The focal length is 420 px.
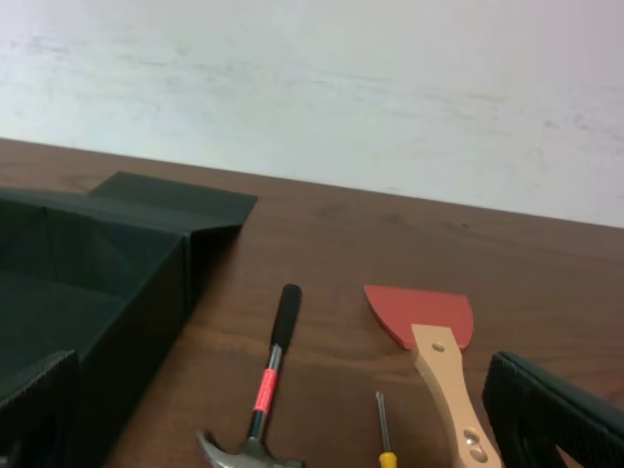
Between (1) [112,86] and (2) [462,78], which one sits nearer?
(2) [462,78]

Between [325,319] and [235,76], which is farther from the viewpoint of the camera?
[235,76]

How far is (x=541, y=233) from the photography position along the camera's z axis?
572 millimetres

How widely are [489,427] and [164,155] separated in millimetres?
524

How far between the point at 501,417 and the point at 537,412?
1.4 cm

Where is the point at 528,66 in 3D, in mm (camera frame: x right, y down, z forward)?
(253, -197, 511)

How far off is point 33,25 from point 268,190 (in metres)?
0.39

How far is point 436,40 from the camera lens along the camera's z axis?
0.51m

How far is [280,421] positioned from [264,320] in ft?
0.32

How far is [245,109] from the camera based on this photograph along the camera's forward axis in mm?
564

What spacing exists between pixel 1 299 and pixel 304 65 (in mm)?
415

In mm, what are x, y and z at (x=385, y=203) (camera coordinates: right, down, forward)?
(99, -42, 587)

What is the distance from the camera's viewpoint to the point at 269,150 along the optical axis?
0.59 metres

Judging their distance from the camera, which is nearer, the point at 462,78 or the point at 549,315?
the point at 549,315

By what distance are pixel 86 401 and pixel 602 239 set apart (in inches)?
24.54

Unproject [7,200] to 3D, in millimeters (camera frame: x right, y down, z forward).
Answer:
(-237, -26, 309)

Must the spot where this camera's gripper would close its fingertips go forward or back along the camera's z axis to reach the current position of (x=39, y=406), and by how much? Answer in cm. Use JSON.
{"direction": "back", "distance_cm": 1.9}

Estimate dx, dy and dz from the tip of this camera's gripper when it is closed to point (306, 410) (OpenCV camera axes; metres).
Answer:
(0.003, 0.084, 0.190)

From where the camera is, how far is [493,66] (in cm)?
51.4

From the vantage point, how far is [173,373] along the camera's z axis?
0.29 meters

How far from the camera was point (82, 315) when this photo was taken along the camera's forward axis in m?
0.32

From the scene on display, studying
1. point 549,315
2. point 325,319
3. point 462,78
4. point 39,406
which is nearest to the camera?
point 39,406

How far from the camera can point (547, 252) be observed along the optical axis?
0.53m

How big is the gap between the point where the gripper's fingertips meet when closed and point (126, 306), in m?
0.17

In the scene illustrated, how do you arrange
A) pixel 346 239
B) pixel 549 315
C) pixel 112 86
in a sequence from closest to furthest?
pixel 549 315, pixel 346 239, pixel 112 86

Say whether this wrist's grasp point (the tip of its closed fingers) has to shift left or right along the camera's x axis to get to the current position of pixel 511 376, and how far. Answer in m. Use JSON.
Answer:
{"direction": "right", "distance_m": 0.048}

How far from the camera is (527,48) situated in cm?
50.2
